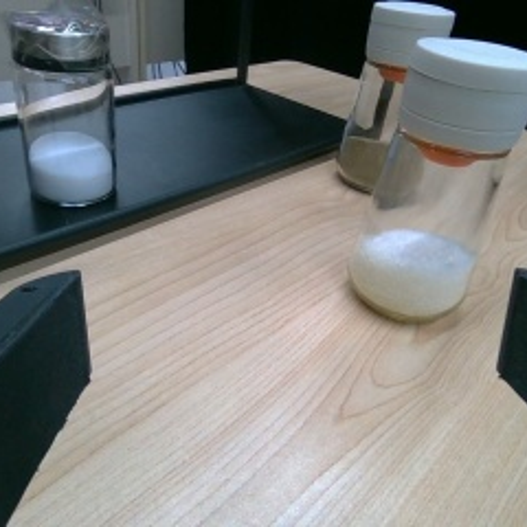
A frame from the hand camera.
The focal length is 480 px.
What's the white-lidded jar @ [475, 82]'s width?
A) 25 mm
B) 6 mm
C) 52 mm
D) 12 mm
C
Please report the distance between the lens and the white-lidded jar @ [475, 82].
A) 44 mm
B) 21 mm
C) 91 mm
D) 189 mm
D
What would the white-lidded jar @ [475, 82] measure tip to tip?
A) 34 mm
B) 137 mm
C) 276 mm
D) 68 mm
B
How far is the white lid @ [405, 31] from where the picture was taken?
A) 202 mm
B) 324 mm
B
